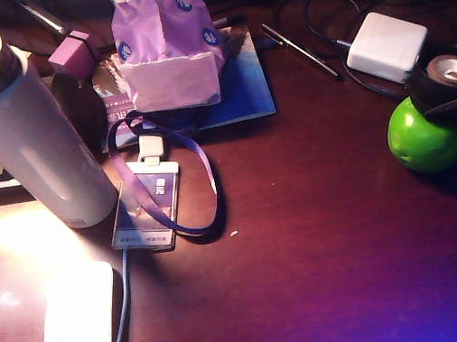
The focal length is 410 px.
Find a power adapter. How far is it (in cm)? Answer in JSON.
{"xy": [386, 47], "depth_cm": 49.3}
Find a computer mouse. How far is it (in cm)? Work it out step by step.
Pixel: (79, 298)
Edge pixels: (44, 323), (111, 324)
Size in the image = √((111 - 44)² + (324 - 323)²) = 67 px
Real size ≈ 6.0 cm
Depth = focal length × real size / size in the image = 410 × 6.0 / 67 = 36.7 cm
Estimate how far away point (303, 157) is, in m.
0.461
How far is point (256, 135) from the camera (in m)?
0.478
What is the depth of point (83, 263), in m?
0.410
